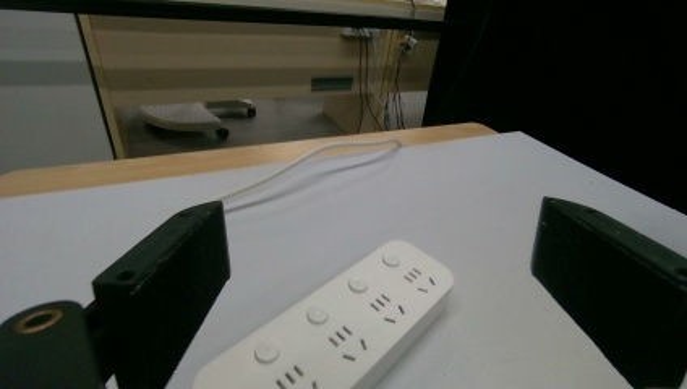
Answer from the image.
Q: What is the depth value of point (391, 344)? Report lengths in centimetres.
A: roughly 23.0 centimetres
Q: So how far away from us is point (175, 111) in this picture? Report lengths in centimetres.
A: roughly 179.9 centimetres
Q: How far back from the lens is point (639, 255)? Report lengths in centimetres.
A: roughly 6.6 centimetres
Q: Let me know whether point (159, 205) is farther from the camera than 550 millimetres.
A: no
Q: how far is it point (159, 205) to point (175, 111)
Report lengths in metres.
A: roughly 1.644 metres
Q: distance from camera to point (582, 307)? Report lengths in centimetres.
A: roughly 7.9 centimetres
